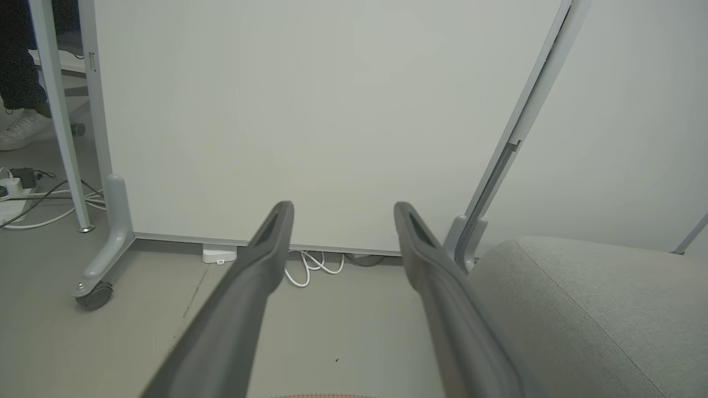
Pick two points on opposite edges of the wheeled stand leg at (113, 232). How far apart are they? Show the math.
True size ≈ 28.1 cm
Opposite edges: (90, 309), (126, 190)
Size in pixels = √((126 − 90)² + (309 − 190)²) = 124 px
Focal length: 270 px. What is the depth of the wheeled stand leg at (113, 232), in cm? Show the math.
Distance from the camera = focal length × true size ÷ size in pixels = 270 × 28.1 ÷ 124 = 61.2 cm
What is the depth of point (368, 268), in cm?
91.0
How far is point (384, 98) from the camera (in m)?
0.652
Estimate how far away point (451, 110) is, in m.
0.694
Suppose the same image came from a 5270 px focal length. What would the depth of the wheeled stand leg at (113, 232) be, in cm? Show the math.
Distance from the camera = focal length × true size ÷ size in pixels = 5270 × 28.1 ÷ 124 = 1194.2 cm
